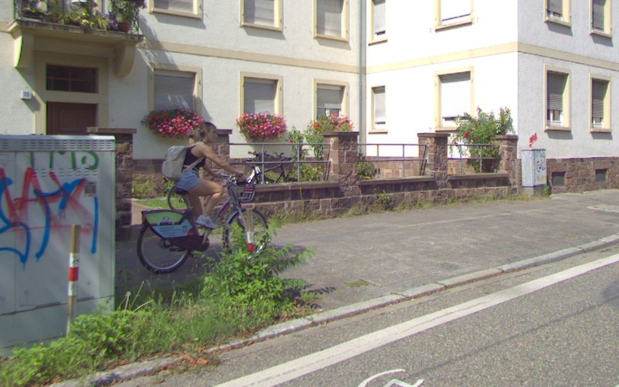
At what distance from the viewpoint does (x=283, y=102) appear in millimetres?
17086

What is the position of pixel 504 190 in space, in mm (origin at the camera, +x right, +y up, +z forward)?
(5009, 70, 14070)

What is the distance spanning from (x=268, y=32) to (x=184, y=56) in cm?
288

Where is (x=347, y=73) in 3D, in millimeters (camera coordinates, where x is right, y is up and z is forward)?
(1304, 3918, 18555)

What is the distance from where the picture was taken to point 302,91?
57.5ft

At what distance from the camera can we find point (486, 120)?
48.3 ft

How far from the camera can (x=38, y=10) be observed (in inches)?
474

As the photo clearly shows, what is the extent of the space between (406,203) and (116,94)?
7.75 meters

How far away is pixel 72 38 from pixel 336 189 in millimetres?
7458

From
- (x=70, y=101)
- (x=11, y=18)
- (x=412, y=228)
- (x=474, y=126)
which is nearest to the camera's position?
(x=412, y=228)

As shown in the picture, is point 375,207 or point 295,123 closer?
point 375,207

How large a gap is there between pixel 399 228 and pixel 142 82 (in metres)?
8.37

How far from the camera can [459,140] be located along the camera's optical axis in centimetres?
1608

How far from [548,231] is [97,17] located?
10.7 meters

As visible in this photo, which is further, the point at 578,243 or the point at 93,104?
the point at 93,104

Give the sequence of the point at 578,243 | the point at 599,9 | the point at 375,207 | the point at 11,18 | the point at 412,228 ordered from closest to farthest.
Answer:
1. the point at 578,243
2. the point at 412,228
3. the point at 375,207
4. the point at 11,18
5. the point at 599,9

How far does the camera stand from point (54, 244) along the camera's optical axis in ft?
25.3

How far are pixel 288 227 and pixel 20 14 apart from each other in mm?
7706

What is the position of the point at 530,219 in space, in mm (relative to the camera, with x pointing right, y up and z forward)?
(4288, -475, 10675)

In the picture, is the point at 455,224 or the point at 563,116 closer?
the point at 455,224

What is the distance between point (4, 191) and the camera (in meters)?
4.01

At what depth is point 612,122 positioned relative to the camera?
17.7 metres

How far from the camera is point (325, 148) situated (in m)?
11.0
